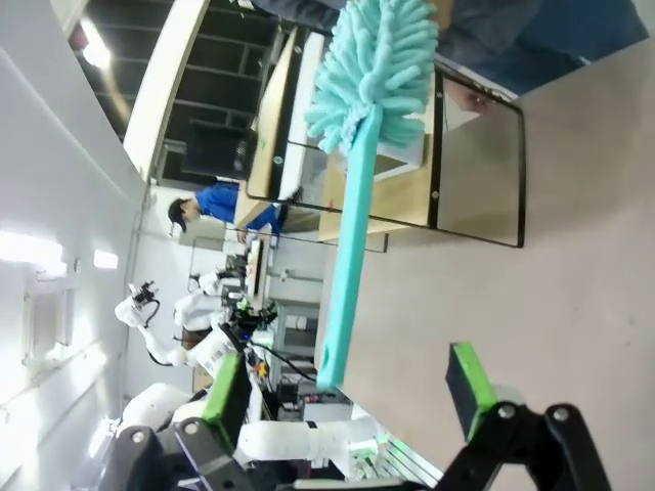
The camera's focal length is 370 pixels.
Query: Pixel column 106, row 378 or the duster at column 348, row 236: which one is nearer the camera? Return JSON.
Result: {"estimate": "duster at column 348, row 236"}
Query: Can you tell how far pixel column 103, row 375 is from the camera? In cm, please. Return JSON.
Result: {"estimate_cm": 414.0}
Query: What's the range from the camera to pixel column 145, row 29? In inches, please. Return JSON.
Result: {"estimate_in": 184.6}
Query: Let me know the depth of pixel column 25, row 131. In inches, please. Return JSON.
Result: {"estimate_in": 68.7}
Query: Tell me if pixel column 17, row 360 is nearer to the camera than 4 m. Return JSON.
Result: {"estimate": true}
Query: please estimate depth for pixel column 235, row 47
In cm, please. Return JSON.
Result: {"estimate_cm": 549.3}
